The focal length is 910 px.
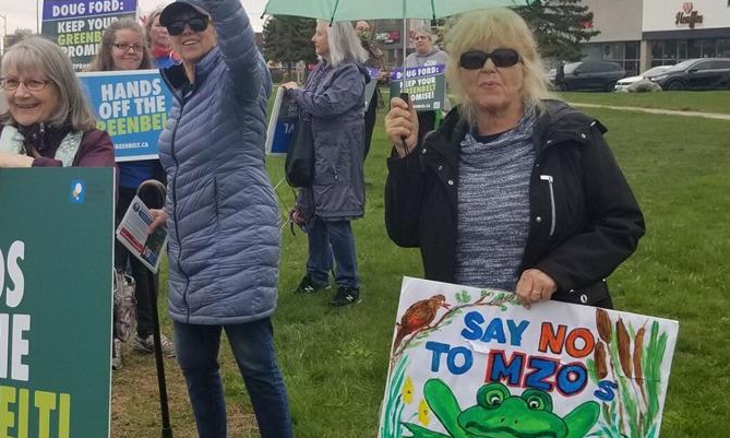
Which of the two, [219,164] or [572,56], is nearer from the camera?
[219,164]

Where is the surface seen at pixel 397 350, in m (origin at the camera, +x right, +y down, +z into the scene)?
(0.09, 0.37, 2.64)

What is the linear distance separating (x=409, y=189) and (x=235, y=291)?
802 millimetres

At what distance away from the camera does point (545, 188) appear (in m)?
2.53

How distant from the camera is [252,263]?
10.5ft

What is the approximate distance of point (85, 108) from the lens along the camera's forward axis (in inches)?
118

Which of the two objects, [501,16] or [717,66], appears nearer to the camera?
[501,16]

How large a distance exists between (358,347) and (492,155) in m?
2.92

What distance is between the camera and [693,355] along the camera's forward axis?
5386 millimetres

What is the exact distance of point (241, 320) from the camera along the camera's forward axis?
126 inches

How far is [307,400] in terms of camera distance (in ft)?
15.0

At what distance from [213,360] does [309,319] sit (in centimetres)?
265

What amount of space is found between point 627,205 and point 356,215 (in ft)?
12.6

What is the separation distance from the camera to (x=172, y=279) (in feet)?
10.9

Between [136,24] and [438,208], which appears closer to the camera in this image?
[438,208]

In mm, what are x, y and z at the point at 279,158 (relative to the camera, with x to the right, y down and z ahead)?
(-1430, -1006, 15150)

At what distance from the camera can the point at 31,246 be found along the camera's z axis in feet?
8.23

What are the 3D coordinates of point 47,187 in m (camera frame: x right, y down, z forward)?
(-0.89, -0.09, 2.48)

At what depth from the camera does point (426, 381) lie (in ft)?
8.55

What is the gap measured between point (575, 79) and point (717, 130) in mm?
22454

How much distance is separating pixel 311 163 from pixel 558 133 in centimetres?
386

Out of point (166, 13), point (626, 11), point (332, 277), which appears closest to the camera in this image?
point (166, 13)

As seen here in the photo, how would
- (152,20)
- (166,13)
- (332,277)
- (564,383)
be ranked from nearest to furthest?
1. (564,383)
2. (166,13)
3. (152,20)
4. (332,277)
